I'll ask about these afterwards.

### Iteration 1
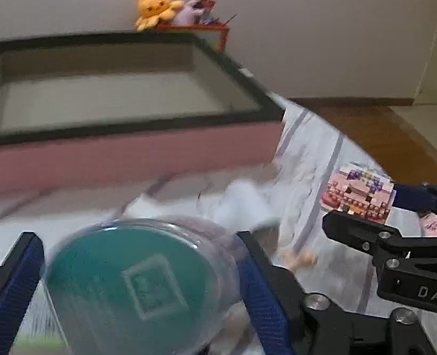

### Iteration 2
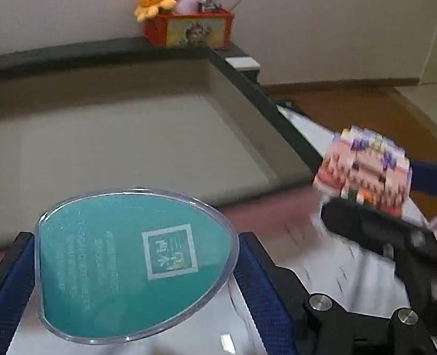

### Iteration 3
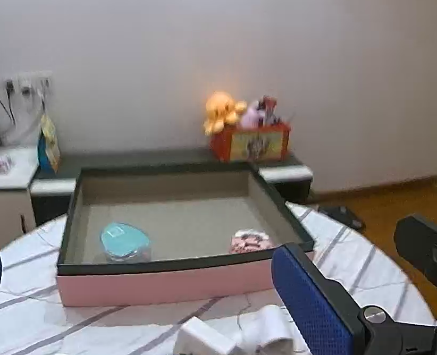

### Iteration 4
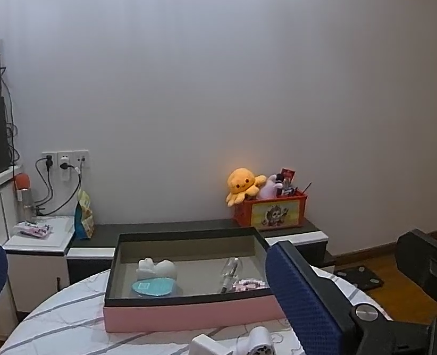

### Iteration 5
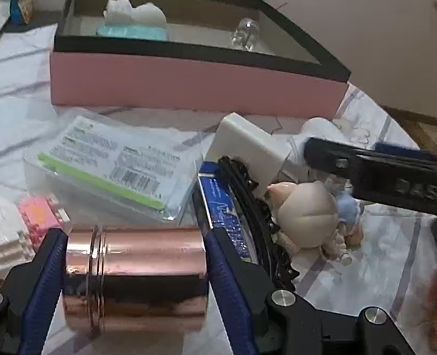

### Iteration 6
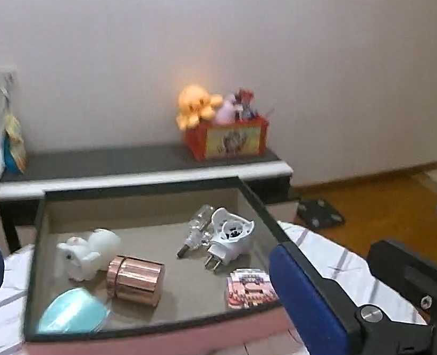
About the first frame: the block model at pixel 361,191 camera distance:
0.20 meters
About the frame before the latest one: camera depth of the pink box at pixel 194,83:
0.25 meters
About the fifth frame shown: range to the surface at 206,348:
0.14 meters
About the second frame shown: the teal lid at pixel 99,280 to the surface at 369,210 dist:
0.11 meters
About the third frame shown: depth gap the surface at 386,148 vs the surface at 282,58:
0.46 meters
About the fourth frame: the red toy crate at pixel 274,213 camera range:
1.52 meters
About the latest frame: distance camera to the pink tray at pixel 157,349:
0.25 meters
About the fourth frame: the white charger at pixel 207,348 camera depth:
0.35 meters
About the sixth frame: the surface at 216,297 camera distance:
0.34 meters
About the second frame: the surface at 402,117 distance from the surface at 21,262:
2.52 meters
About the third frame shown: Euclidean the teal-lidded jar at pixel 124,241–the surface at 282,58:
1.38 meters
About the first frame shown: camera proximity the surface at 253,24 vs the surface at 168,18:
The surface at 168,18
